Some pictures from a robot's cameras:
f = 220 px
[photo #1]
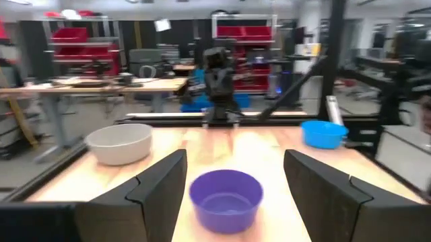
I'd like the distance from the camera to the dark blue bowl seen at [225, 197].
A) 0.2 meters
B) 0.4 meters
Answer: B
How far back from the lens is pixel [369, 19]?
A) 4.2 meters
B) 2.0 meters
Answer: A
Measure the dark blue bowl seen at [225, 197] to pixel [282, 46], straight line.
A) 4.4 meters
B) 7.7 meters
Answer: A
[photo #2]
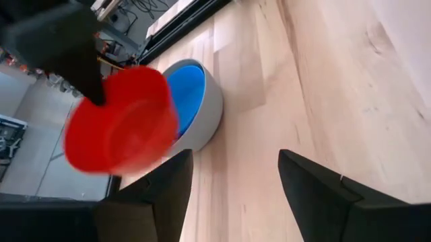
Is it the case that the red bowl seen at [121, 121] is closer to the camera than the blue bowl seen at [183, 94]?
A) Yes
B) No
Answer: A
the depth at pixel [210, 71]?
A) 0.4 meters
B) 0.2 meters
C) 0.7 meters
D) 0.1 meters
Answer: A
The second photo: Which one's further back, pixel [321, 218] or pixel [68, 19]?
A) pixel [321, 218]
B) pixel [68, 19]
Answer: B
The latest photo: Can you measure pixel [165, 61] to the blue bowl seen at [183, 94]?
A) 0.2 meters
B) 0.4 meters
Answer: A
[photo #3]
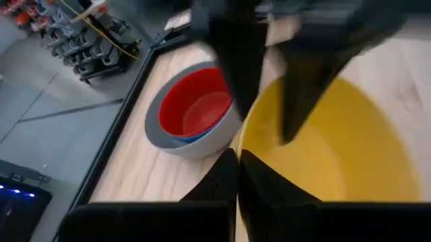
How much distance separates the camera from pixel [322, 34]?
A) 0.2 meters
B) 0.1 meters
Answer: B
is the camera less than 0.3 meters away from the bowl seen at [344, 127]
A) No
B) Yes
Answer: B
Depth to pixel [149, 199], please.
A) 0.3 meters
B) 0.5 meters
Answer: A
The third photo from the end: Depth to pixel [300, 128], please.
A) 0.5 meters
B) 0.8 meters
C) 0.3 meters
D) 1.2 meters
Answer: B
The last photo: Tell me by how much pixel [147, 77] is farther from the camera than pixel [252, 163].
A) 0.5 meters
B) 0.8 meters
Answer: A
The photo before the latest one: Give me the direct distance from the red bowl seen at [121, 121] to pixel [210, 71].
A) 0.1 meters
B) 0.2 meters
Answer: B
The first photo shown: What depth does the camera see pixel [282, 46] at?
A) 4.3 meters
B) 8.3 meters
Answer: A
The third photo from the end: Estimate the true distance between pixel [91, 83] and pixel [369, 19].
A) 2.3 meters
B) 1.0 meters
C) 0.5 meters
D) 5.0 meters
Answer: D
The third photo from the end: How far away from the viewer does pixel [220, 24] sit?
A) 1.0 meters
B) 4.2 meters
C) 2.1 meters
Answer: B
